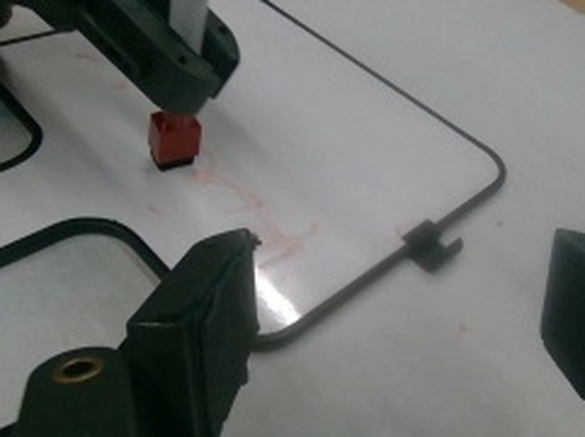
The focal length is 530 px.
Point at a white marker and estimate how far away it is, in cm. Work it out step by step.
Location: (197, 8)
Edges: (169, 3), (208, 7)
Size in pixels = √((208 − 169)² + (7 − 3)²) = 39 px
Real size ≈ 1.1 cm
Distance from the camera = focal length × real size ÷ size in pixels = 530 × 1.1 ÷ 39 = 14.9 cm
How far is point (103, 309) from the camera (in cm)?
16.7
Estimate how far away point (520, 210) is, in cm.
23.9
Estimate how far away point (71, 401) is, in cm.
6.1
